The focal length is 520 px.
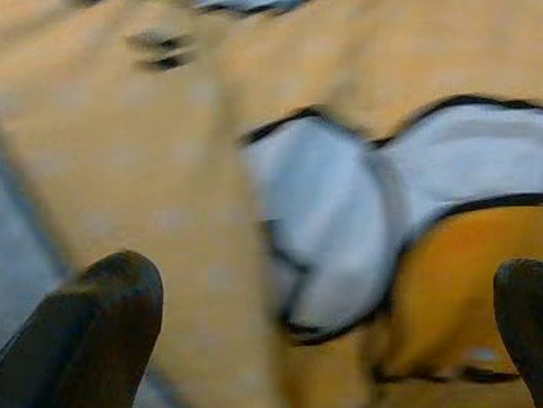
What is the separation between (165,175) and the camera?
222 millimetres

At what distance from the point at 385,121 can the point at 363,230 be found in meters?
0.052

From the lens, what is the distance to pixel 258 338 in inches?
9.45

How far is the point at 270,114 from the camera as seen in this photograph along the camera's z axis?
245mm

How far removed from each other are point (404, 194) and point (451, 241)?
31mm

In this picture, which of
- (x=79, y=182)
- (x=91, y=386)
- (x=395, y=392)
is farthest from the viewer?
(x=395, y=392)

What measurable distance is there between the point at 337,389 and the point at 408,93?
15.9cm

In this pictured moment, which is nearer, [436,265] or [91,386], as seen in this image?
[91,386]

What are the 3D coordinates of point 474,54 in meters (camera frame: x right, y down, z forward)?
(0.098, -0.072, 0.248)

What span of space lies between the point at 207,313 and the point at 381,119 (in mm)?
119

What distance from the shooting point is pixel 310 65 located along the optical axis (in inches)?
9.93

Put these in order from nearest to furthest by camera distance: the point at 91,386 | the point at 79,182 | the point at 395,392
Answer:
1. the point at 91,386
2. the point at 79,182
3. the point at 395,392

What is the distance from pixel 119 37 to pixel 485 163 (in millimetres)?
173

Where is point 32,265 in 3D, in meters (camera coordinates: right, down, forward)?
(-0.105, 0.027, 0.229)

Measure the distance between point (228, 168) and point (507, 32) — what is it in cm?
15.4

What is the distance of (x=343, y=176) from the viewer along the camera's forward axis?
0.238 metres

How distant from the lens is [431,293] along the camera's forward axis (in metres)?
0.241

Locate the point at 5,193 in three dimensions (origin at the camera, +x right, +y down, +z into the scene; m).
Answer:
(-0.112, -0.004, 0.222)

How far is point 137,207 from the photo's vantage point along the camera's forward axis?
21.9 cm

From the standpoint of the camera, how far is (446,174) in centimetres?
23.3

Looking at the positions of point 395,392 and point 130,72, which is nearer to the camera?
point 130,72

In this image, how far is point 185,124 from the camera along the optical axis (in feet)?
0.756

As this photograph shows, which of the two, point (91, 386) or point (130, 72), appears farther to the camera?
point (130, 72)
